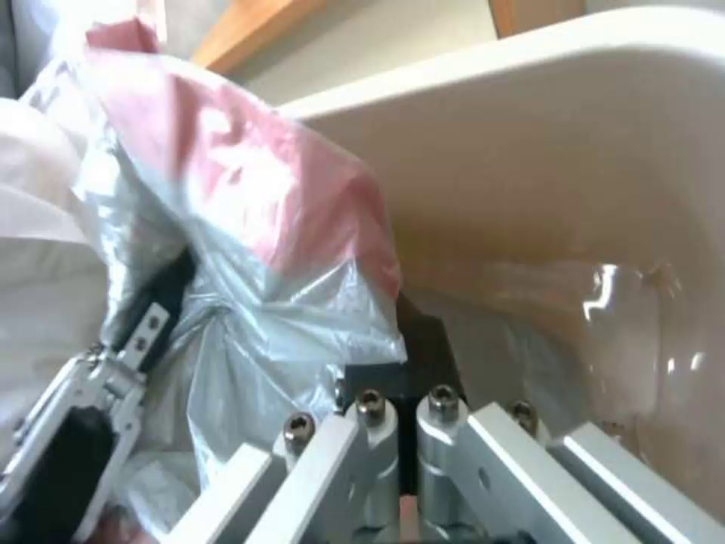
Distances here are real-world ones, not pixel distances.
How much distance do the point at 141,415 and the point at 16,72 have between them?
0.562 metres

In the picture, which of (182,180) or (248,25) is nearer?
(182,180)

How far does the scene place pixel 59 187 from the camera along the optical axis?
340mm

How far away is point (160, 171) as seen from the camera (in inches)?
4.94

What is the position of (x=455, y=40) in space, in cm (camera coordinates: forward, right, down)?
(27.1, 6.7, -12.9)

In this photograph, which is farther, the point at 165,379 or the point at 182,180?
the point at 165,379

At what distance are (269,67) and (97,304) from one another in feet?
0.858

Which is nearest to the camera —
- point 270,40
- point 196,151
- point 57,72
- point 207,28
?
point 196,151

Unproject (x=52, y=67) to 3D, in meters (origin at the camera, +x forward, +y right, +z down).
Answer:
(0.437, -0.379, -0.185)

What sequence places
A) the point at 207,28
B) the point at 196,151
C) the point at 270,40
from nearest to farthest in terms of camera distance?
the point at 196,151 < the point at 270,40 < the point at 207,28

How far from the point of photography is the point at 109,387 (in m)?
0.181

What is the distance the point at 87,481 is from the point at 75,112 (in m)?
0.405

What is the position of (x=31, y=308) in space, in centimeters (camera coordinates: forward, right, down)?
(34.0, -31.5, 2.6)

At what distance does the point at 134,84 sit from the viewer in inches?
5.04

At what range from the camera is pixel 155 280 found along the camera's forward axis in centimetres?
19.3

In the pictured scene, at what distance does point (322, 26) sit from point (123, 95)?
0.204 m

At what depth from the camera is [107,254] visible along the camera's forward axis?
0.611ft

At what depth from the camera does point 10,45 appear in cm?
50.2

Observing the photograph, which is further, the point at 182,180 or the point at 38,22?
the point at 38,22

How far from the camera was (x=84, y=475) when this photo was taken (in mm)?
171

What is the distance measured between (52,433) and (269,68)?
0.275m

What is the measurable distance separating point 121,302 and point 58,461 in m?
0.060

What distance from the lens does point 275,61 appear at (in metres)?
0.338
